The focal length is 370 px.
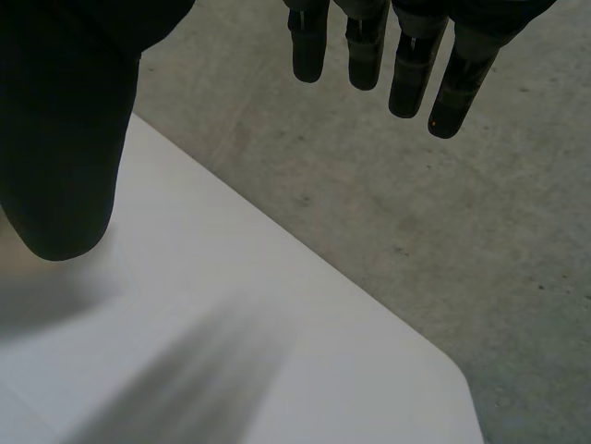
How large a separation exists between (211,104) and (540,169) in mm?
612

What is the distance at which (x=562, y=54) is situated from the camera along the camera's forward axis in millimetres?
559

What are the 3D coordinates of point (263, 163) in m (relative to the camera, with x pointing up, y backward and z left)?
(0.112, -0.732, 0.057)

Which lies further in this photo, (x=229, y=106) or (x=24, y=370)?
(x=229, y=106)

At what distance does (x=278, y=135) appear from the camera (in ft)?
2.333

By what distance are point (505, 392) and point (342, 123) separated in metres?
0.602

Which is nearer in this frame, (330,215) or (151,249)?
(151,249)

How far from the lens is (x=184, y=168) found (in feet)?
2.298

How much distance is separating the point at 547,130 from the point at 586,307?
314 millimetres

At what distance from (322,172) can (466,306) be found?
1.216 ft

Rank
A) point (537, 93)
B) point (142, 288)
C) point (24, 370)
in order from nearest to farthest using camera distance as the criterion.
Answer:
point (24, 370)
point (142, 288)
point (537, 93)

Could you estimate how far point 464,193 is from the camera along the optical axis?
0.640 m

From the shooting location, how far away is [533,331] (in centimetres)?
65.6

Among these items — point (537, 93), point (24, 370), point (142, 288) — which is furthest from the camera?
point (537, 93)

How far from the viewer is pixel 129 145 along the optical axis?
655mm

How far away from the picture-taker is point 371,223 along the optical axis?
69.7 cm

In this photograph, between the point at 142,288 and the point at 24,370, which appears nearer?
the point at 24,370

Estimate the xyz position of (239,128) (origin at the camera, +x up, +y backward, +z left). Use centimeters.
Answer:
(18.2, -73.0, 10.6)

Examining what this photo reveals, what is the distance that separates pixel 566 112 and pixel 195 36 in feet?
2.205

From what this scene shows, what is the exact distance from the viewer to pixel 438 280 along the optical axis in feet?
2.248

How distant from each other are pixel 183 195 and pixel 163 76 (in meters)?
0.308

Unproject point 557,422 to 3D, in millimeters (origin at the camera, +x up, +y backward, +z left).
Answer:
(-382, -680, -499)

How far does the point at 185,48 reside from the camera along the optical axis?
0.727m
